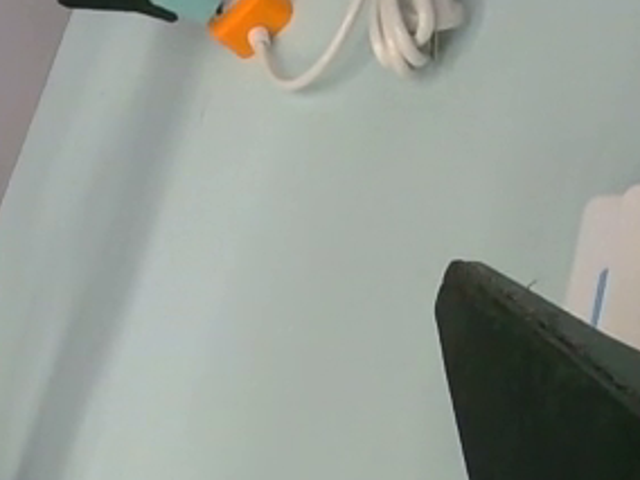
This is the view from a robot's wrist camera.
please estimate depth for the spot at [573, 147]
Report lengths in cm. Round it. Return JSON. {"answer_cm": 45}
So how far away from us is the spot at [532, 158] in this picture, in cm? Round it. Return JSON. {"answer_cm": 46}
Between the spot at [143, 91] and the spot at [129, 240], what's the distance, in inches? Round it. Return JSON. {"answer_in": 6}
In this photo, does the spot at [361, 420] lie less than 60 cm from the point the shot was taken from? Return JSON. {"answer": true}
